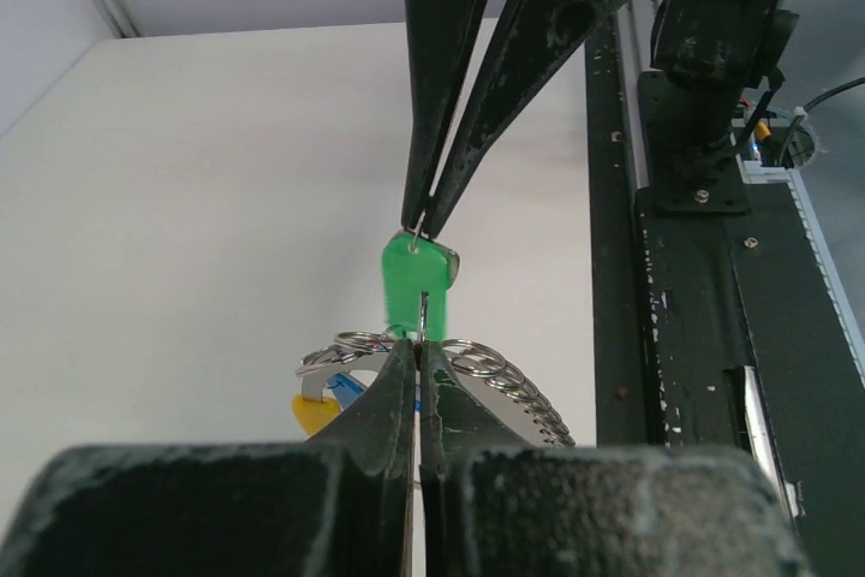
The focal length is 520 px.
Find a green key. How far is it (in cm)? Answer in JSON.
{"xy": [419, 267], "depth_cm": 16.2}
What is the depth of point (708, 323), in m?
0.355
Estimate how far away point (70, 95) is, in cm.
67.9
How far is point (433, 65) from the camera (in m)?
0.118
